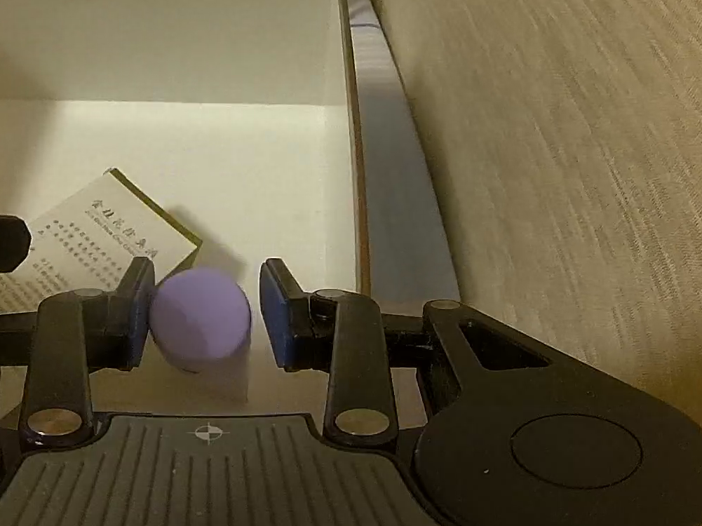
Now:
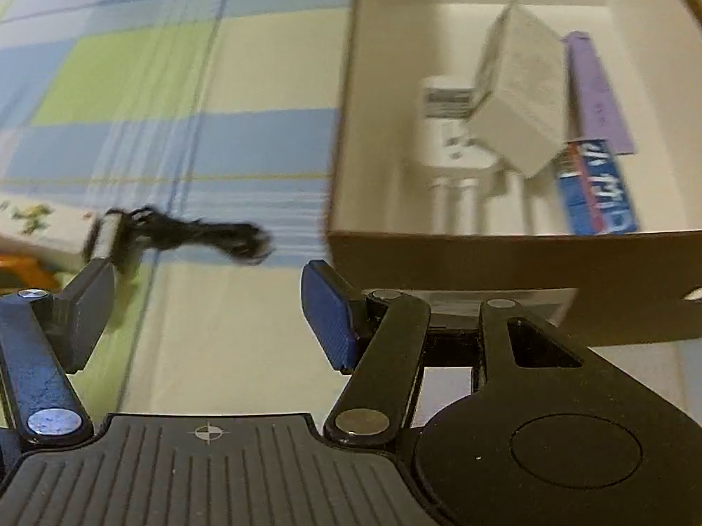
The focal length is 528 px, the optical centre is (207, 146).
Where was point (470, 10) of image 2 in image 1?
[100, 111]
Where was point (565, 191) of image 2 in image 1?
hidden
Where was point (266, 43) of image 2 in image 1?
out of view
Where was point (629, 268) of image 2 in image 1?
out of view
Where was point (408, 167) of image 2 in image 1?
out of view
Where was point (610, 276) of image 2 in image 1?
out of view
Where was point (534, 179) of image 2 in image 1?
hidden
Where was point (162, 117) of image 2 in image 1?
out of view
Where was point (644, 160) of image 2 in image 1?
hidden
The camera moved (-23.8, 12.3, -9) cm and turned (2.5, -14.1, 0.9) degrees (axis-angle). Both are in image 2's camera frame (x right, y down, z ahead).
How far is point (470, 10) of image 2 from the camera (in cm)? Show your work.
Match in image 1: (100, 111)
Lens distortion: too large to triangulate
Depth by eye ≈ 44.6 cm
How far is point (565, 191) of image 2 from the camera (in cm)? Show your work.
Match in image 1: hidden, so can't triangulate
Depth by eye ≈ 26.5 cm
